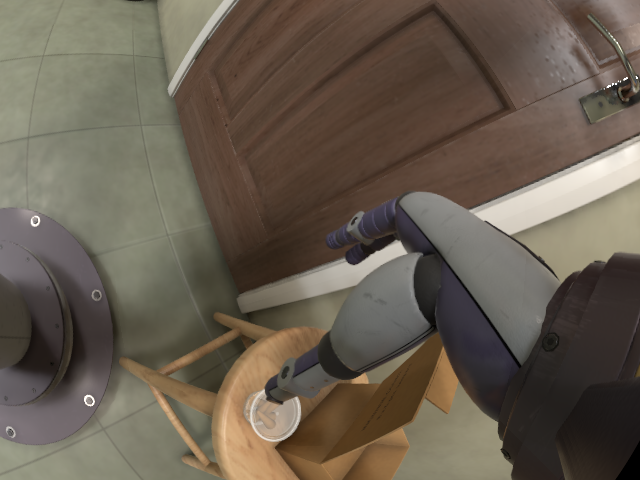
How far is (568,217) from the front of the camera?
0.263m

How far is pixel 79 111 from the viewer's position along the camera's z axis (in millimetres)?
504

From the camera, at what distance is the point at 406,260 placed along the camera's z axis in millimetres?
84

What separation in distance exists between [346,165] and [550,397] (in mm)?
477

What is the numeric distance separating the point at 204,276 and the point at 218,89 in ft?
1.829

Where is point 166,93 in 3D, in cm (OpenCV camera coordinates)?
(-59.0, -56.3, 77.9)

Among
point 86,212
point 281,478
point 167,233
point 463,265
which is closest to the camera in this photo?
point 463,265

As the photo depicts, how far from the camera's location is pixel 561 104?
0.228m

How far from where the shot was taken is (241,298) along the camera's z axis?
29.68 inches

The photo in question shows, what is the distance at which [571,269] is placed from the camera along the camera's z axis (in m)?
0.271

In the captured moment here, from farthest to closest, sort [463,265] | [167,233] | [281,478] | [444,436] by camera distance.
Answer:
[167,233] → [444,436] → [281,478] → [463,265]

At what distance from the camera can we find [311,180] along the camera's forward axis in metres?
0.527

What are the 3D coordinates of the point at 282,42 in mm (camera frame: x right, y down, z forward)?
(-86, -453, 479)

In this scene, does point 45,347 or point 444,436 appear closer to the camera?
point 45,347

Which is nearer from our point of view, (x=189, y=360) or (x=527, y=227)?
(x=527, y=227)

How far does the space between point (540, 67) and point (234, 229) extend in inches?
30.72

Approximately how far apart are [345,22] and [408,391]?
58.1cm

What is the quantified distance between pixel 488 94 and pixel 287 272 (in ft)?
1.826

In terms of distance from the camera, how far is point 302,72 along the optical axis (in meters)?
0.469

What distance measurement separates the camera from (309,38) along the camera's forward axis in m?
0.448

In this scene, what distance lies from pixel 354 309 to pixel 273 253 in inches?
22.18

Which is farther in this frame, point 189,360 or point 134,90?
point 134,90

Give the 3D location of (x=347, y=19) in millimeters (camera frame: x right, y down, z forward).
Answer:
(53, -427, 380)
